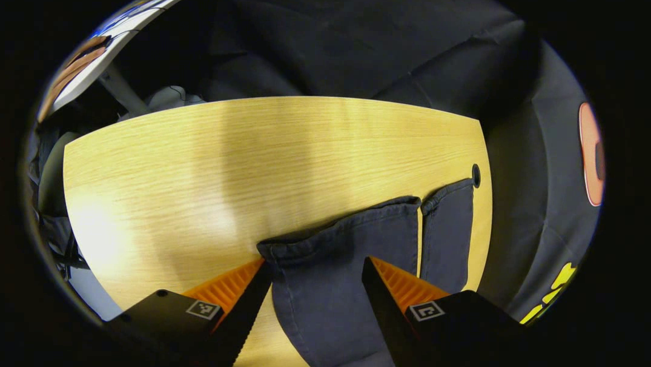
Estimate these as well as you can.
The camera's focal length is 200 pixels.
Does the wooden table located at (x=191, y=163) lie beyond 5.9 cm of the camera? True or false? True.
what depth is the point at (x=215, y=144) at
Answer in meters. Approximately 0.129 m.
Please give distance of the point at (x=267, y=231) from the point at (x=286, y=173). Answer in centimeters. Around 5.5 cm.
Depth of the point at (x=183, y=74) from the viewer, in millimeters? It's 564 mm away.
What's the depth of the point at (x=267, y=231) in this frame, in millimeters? 143 mm, roughly.
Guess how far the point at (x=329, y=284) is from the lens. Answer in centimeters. The depth is 15.8 cm.
